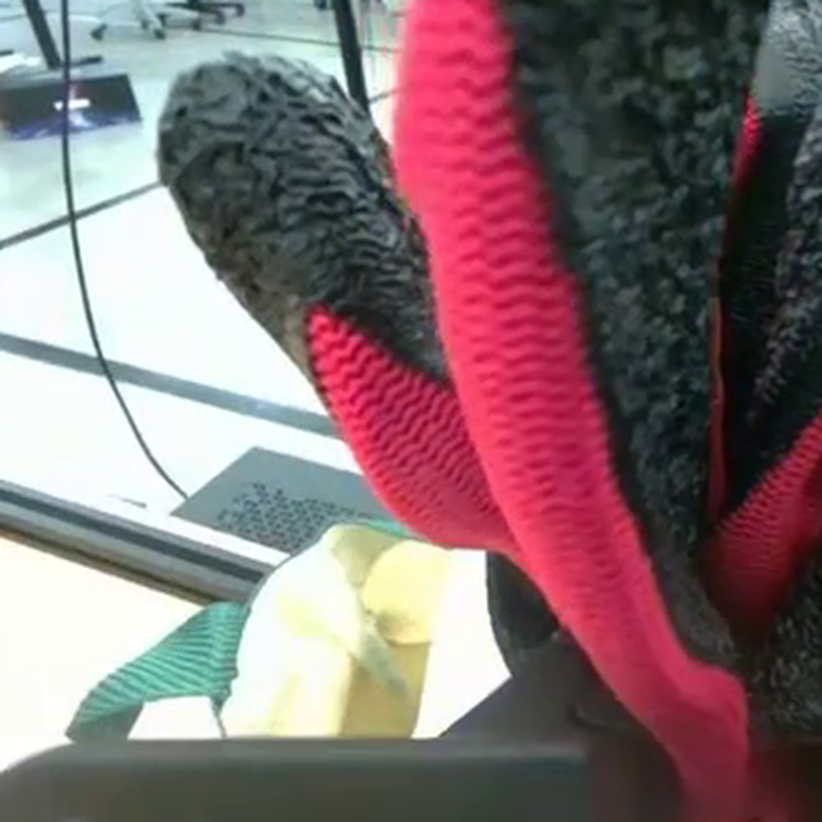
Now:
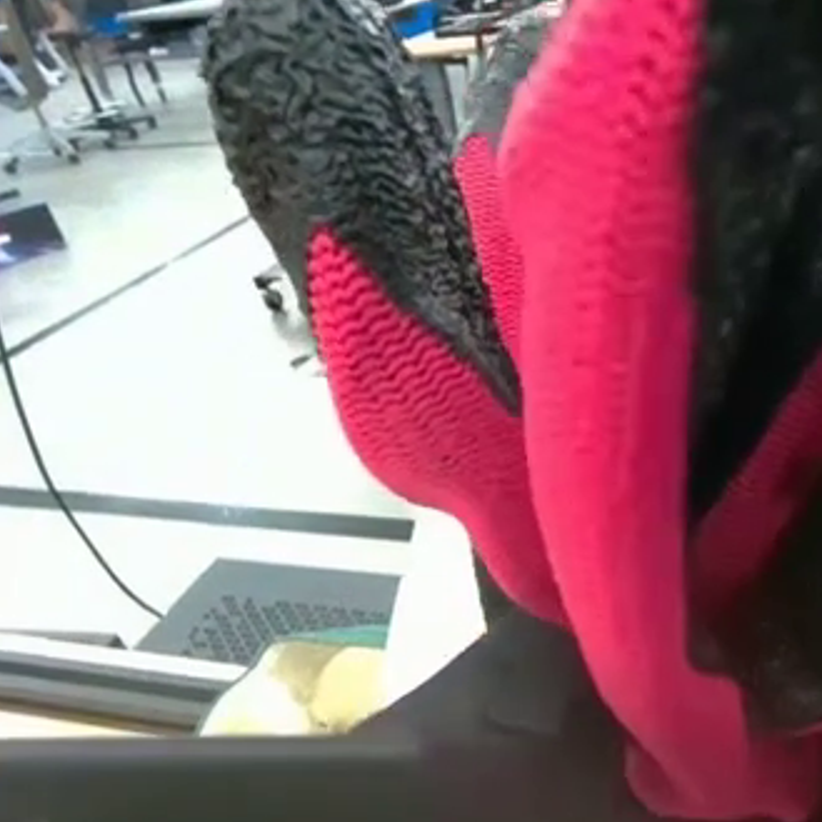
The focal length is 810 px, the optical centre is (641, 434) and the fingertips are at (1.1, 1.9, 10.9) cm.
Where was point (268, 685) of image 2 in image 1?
[325, 565]
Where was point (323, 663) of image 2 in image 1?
[377, 554]
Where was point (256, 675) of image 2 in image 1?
[309, 556]
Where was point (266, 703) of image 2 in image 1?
[317, 584]
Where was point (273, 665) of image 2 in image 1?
[333, 546]
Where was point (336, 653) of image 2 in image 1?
[391, 545]
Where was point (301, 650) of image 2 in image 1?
[359, 535]
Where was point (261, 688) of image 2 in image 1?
[315, 568]
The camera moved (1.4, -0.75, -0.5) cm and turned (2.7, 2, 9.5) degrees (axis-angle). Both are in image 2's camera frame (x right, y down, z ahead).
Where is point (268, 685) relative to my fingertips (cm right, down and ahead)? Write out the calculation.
Same point in image 1: (325, 565)
Lens distortion: small
With the camera's turn undone = (325, 565) rotated by (-2.7, -2, -9.5) degrees = (319, 661)
Disparity in x = 319 − 268 = 51 px
Pixels from centre = 319 − 641 = -322 px
Depth = (focal length × move right − pixels from centre × move ahead) ÷ disparity = (810 × 1.4 − (-322) × (-0.5)) ÷ 51 = (1134 − 161) ÷ 51 = 973 ÷ 51 = 19.1 cm
Right of the camera = (x − centre x) × depth ÷ focal length = (268 − 641) × 19.1 ÷ 810 = -8.8 cm
Down from the camera = (y − centre y) × depth ÷ focal length = (685 − 434) × 19.1 ÷ 810 = 5.9 cm
From the fingertips = (right, down, depth) − fingertips = (-8.8, 5.9, 19.1) − (1.1, 1.9, 10.9) = (-9.9, 4.0, 8.2) cm
Would closing now pinch that exact spot? no
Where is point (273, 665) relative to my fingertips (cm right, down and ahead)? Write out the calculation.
Same point in image 1: (333, 546)
Lens distortion: small
With the camera's turn undone = (333, 546) rotated by (-2.7, -2, -9.5) degrees = (324, 640)
Disparity in x = 324 − 273 = 51 px
Pixels from centre = 324 − 641 = -317 px
Depth = (focal length × move right − pixels from centre × move ahead) ÷ disparity = (810 × 1.4 − (-317) × (-0.5)) ÷ 51 = (1134 − 158.5) ÷ 51 = 975.5 ÷ 51 = 19.1 cm
Right of the camera = (x − centre x) × depth ÷ focal length = (273 − 641) × 19.1 ÷ 810 = -8.7 cm
Down from the camera = (y − centre y) × depth ÷ focal length = (665 − 434) × 19.1 ÷ 810 = 5.4 cm
From the fingertips = (right, down, depth) − fingertips = (-8.7, 5.4, 19.1) − (1.1, 1.9, 10.9) = (-9.8, 3.5, 8.2) cm
Would closing now pinch that exact spot? no
